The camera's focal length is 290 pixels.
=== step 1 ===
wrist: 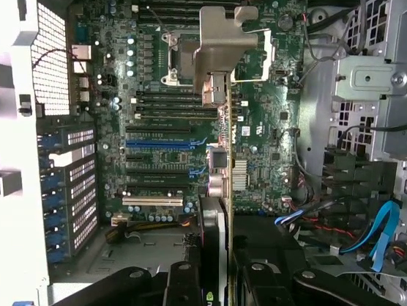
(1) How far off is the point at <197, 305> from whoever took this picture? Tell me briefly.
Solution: The point at <197, 305> sits 79 mm from the camera.
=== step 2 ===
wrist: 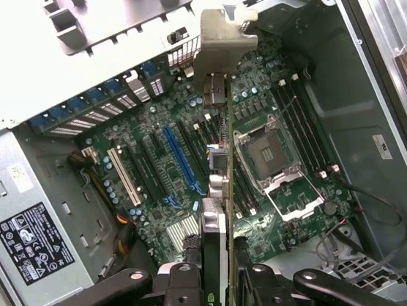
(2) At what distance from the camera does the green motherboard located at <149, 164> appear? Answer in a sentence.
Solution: The camera sees the green motherboard located at <149, 164> at a depth of 402 mm.
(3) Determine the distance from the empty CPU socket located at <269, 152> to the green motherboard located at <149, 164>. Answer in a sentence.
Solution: Taking depth into account, the empty CPU socket located at <269, 152> and the green motherboard located at <149, 164> are 173 mm apart.
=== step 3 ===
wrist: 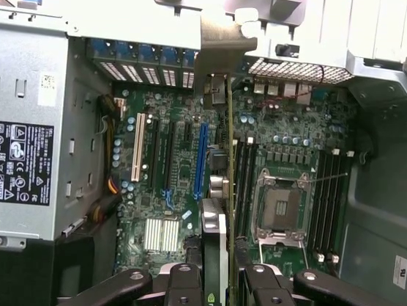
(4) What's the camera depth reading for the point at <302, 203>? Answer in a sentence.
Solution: From the viewpoint of this photo, the point at <302, 203> is 390 mm away.
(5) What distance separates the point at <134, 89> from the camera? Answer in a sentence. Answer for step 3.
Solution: The distance between the lens and the point at <134, 89> is 369 mm.
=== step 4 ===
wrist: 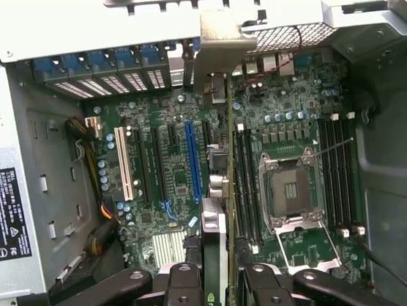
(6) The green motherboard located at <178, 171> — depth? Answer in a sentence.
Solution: Looking through the camera, the green motherboard located at <178, 171> is about 348 mm away.
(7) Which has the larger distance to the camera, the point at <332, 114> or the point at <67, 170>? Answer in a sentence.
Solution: When the point at <332, 114> and the point at <67, 170> are compared by camera distance, the farther is the point at <332, 114>.
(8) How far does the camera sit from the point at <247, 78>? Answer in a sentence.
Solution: The point at <247, 78> has a depth from the camera of 344 mm.
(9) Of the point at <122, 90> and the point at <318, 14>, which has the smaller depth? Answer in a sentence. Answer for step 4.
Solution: Between the point at <122, 90> and the point at <318, 14>, the lens is nearest to the point at <318, 14>.
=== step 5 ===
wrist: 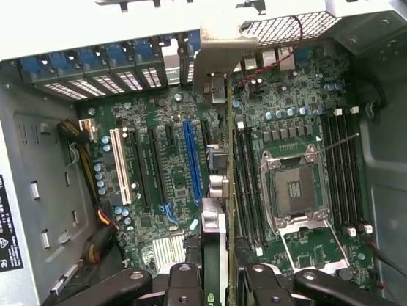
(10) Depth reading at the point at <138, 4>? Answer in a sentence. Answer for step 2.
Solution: Along the camera's viewing axis, the point at <138, 4> is 420 mm out.
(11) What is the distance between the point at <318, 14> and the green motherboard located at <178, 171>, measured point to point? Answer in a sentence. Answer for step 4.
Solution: The real-world distance between the point at <318, 14> and the green motherboard located at <178, 171> is approximately 217 mm.
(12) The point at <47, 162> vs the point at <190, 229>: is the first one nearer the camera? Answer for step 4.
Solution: yes
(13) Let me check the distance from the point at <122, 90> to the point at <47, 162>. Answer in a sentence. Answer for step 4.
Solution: Measured point to point, the point at <122, 90> and the point at <47, 162> are 119 mm apart.
